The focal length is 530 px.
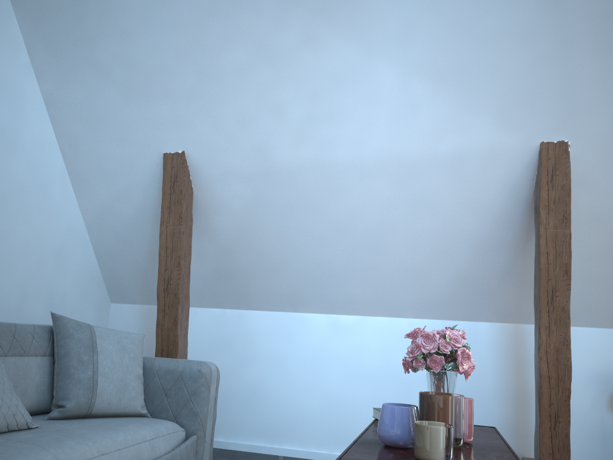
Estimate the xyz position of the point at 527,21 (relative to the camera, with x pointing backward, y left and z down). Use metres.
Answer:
(-2.58, -1.07, -1.01)

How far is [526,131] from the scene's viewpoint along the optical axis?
2821 millimetres

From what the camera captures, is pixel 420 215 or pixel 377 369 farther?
pixel 377 369

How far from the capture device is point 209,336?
3859 mm

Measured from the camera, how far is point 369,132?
3.01m

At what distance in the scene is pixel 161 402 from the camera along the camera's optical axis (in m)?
2.75

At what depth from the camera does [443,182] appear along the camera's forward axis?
3.05 meters

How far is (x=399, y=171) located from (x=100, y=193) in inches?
79.7

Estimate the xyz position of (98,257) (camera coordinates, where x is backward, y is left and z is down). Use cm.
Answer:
(-391, 153, 20)

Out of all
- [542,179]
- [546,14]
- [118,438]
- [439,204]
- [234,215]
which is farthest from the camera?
[234,215]

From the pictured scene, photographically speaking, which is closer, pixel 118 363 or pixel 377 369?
pixel 118 363

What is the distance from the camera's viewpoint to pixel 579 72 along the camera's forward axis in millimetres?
2633

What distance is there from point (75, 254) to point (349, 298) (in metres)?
1.93

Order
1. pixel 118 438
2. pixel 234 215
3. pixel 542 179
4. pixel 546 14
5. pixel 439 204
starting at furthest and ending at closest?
pixel 234 215 > pixel 439 204 > pixel 542 179 > pixel 546 14 > pixel 118 438

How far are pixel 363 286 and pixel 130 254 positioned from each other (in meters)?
1.69

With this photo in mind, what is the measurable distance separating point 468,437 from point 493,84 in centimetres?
189

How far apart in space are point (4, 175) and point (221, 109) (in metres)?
1.32

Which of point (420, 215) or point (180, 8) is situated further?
point (420, 215)

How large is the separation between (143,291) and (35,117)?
141cm

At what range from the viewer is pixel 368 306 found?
3584 mm

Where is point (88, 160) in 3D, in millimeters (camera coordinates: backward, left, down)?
(-3526, 1449, -463)

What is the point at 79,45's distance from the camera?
10.3 feet

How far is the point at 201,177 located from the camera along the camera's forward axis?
3.40 meters
